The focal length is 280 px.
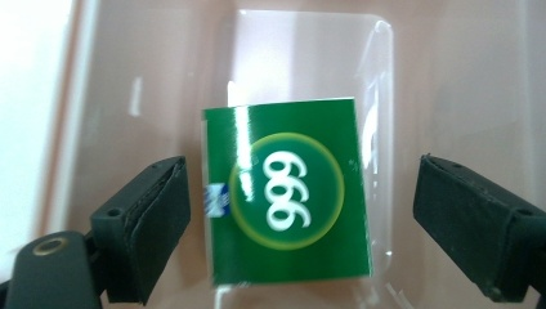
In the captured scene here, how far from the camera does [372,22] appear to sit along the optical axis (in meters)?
0.227

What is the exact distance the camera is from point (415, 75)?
0.223 m

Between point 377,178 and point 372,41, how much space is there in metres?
0.110

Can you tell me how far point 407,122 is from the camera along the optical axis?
0.722ft

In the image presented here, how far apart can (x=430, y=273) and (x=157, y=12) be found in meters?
0.300

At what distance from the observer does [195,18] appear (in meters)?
0.233

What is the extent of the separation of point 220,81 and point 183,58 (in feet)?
0.119

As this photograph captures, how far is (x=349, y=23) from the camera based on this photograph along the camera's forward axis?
0.748 feet

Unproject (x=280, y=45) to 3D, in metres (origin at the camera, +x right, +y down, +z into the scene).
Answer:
(0.006, -0.089, 0.229)

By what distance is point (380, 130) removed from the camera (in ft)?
0.717

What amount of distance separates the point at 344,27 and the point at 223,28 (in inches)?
3.93

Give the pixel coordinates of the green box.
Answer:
(287, 198)

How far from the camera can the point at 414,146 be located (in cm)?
21.9

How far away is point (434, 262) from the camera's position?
0.208 meters

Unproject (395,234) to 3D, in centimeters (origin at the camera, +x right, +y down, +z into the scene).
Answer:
(9.4, 6.1, 21.2)
